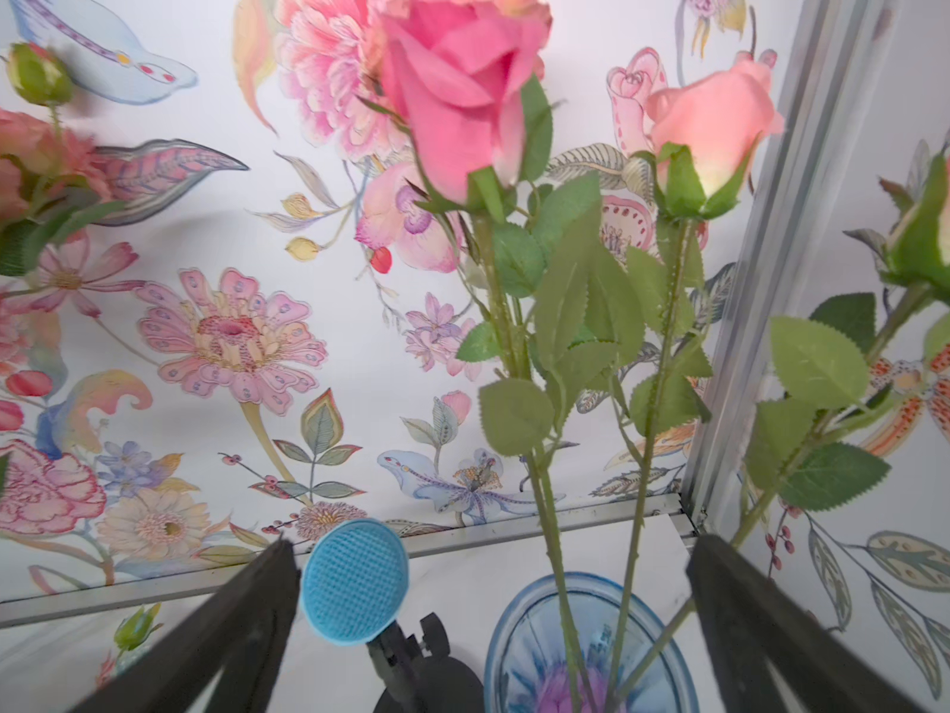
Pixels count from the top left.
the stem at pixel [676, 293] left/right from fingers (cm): 8.8 to the right
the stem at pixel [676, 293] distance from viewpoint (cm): 19.1
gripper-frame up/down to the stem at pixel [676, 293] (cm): 2.2 up
